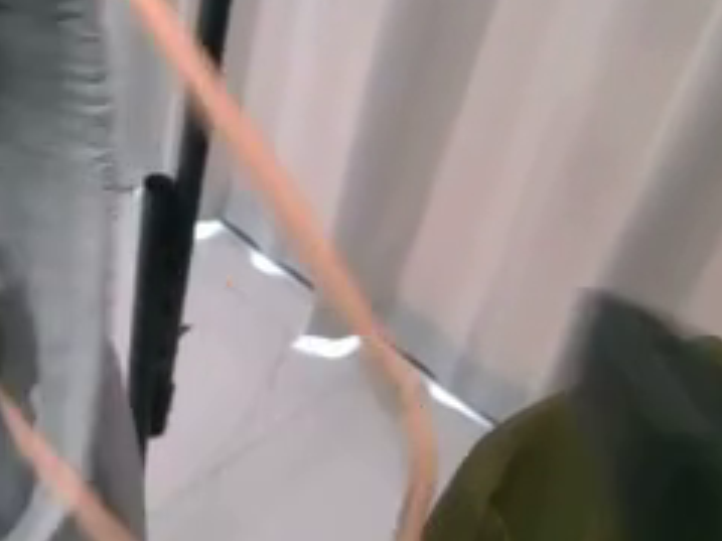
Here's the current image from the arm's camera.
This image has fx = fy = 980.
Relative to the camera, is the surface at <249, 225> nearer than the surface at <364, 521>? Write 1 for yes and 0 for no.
0

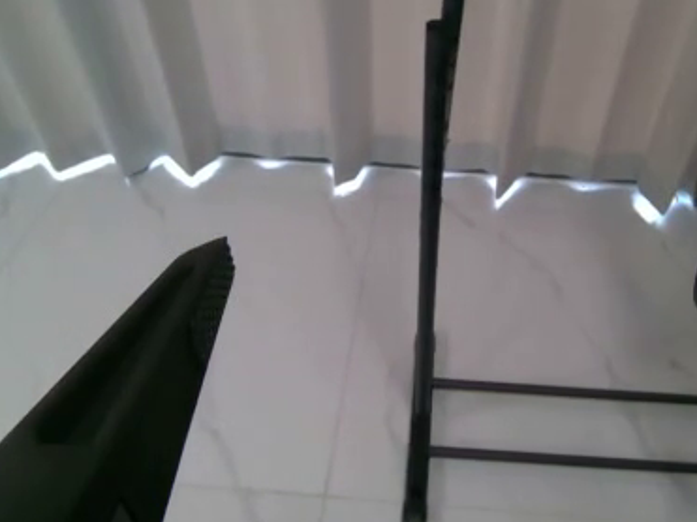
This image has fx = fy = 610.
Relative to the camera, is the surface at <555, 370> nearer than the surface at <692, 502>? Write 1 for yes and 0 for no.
0

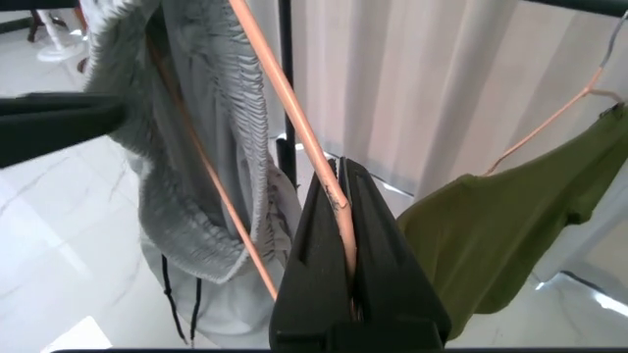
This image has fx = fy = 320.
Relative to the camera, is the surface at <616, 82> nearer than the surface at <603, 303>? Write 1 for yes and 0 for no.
1

